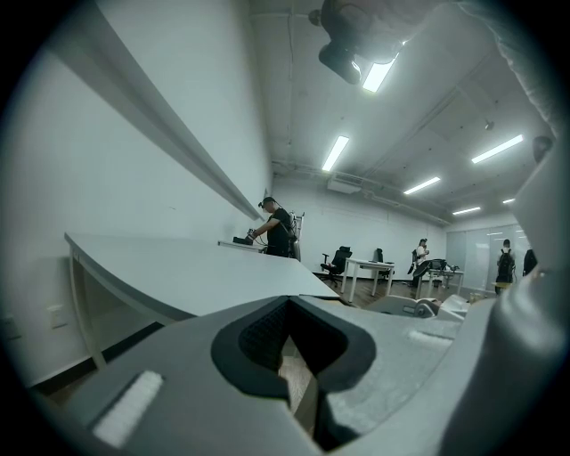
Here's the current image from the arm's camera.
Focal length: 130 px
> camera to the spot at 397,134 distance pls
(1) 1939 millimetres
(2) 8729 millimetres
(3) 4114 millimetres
(1) 1939 millimetres
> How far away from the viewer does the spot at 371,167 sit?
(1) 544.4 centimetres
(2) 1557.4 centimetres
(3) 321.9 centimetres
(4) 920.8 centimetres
(3) 321.9 centimetres
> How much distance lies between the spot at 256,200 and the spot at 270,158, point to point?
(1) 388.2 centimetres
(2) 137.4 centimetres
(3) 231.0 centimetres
(2) 137.4 centimetres
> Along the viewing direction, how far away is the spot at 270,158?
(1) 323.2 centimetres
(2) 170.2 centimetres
(1) 323.2 centimetres
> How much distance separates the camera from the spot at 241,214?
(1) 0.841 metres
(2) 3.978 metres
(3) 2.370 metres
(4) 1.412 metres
(3) 2.370 metres
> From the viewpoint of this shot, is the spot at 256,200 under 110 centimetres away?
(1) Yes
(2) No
(2) No
